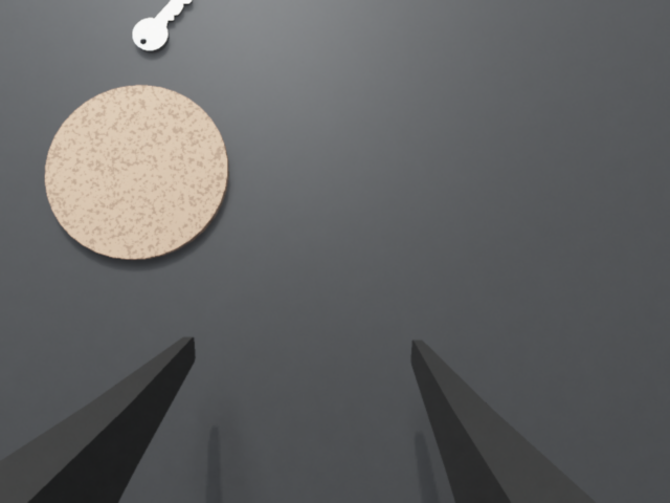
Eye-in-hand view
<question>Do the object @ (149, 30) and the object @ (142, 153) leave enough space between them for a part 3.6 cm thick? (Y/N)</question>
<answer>N.</answer>
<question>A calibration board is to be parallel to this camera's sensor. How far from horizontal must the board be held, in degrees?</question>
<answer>7 degrees.</answer>
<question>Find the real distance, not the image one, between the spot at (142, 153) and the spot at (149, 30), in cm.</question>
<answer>7.0 cm.</answer>
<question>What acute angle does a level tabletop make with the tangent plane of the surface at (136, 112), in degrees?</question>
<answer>0 degrees.</answer>
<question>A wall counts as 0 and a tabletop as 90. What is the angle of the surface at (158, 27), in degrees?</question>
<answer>88 degrees.</answer>
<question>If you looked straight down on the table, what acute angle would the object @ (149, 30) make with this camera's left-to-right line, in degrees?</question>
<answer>44 degrees.</answer>
